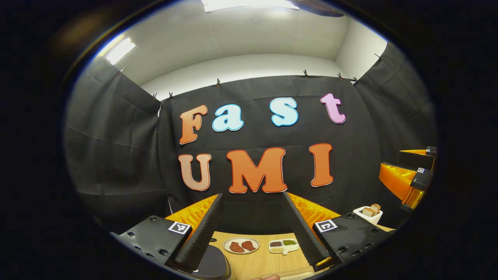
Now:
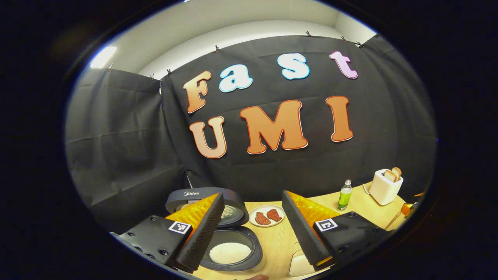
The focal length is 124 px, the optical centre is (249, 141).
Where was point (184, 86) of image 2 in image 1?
[181, 116]
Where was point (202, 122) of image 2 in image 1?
[190, 155]
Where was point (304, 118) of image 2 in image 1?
[285, 165]
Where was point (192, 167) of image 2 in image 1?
[174, 193]
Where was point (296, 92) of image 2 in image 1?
[282, 139]
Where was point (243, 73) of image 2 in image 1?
[236, 114]
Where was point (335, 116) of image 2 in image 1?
[317, 163]
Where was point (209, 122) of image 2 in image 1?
[197, 157]
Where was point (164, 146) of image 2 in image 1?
[151, 168]
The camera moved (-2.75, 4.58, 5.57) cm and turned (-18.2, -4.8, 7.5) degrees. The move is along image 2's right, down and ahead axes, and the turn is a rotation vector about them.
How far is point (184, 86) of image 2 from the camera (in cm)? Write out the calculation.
In image 1: (181, 116)
Lens distortion: too large to triangulate
Estimated depth ≈ 87.3 cm
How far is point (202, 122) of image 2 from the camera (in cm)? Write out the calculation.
In image 1: (190, 155)
Lens distortion: small
Without the rotation = (190, 155) rotated by (18.2, 4.8, -7.5) degrees = (202, 122)
Shift in x = 202 − 202 = 0 px, too small to triangulate
Estimated depth ≈ 87.4 cm
